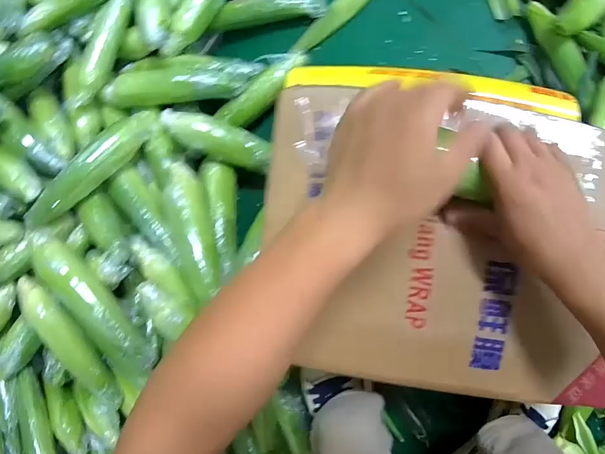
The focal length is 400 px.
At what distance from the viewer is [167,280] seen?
0.533 meters

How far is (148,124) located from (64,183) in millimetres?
155

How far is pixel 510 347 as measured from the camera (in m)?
0.348

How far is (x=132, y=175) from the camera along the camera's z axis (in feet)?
1.846

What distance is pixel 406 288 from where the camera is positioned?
14.92 inches

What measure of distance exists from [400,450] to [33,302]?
0.614m

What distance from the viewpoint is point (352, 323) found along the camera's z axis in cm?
39.2

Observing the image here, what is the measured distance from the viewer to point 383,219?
26.0cm

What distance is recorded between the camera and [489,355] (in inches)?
13.87

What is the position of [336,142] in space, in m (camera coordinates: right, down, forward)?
(0.025, -0.063, 0.285)

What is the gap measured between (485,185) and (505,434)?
0.856 feet

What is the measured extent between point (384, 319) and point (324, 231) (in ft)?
0.539

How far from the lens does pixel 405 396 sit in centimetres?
56.4

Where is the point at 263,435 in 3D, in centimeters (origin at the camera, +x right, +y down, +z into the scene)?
(-5.8, 30.9, 52.7)

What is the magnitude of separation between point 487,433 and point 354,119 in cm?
34.9

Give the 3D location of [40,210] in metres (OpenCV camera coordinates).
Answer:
(-0.376, -0.036, 0.481)

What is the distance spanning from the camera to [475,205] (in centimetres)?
33.2
